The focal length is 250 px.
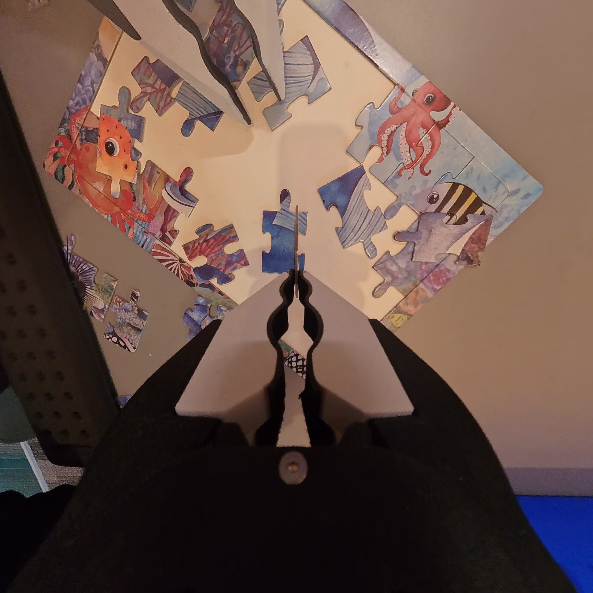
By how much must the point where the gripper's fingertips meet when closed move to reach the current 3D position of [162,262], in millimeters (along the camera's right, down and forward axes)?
(-113, -14, 58)

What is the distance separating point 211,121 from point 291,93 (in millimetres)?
59

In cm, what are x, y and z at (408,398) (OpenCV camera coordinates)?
(3.0, 2.8, 6.7)

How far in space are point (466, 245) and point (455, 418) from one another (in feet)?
0.498

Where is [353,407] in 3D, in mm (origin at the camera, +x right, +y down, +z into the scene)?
(15, 29, 65)

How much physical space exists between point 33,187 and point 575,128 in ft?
1.268

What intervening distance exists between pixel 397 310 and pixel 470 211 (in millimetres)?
83

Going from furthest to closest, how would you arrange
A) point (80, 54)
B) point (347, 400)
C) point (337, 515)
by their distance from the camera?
point (80, 54) → point (347, 400) → point (337, 515)

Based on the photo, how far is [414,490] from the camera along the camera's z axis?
4.7 cm

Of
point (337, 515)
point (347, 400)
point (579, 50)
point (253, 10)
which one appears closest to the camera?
point (337, 515)

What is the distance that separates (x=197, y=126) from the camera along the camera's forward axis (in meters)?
0.180

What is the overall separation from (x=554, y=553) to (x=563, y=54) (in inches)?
12.68

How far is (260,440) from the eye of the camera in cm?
24.0

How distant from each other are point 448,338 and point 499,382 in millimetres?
55

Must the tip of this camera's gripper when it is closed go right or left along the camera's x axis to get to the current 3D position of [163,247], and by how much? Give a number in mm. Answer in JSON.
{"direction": "left", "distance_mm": 111}

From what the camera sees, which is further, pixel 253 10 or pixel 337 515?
pixel 253 10

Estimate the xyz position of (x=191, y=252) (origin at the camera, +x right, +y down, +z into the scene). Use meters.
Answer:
(-0.086, -0.036, 0.204)

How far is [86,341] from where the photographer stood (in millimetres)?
231

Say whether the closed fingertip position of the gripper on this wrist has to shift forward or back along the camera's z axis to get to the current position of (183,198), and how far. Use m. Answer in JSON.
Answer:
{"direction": "forward", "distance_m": 0.042}

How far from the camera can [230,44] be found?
0.541ft

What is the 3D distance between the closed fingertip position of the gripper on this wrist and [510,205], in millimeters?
150

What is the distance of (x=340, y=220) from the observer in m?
0.183

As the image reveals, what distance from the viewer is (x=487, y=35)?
0.146 metres

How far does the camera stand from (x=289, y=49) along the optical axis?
161mm

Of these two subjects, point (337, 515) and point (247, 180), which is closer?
point (337, 515)

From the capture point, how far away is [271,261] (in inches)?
7.77

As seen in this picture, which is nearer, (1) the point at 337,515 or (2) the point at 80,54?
(1) the point at 337,515
